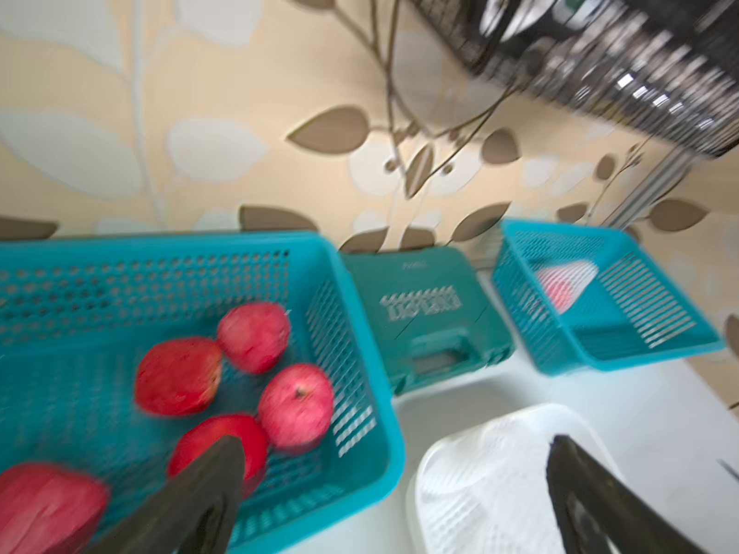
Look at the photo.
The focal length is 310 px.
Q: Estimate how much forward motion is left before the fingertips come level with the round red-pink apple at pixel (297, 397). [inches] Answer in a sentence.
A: Counting only the direction the gripper points, the round red-pink apple at pixel (297, 397) is ahead of the jaw tips by 5.5 in.
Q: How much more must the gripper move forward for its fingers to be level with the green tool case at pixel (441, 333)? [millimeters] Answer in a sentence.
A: For the fingertips to be even with the green tool case at pixel (441, 333), the arm must advance 263 mm.
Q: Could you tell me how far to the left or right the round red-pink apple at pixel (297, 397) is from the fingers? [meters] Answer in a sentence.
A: The arm's lateral step to align the jaws with the round red-pink apple at pixel (297, 397) is 0.089 m left.
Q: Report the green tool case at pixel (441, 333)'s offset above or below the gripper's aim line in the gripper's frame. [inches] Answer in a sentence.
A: The up/down move of the end effector in its own frame that lines it up with the green tool case at pixel (441, 333) is 6.1 in down.
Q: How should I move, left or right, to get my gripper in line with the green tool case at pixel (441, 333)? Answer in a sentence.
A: Relative to the end effector, the green tool case at pixel (441, 333) falls on the right.
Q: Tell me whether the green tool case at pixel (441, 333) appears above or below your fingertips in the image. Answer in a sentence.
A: In the image, the green tool case at pixel (441, 333) is above the fingertips.
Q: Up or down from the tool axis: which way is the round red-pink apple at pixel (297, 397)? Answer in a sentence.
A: To aim directly at the round red-pink apple at pixel (297, 397), the end effector must shift, in its own frame, down.
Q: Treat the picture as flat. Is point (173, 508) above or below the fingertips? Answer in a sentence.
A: Point (173, 508) appears below the fingertips in the picture.
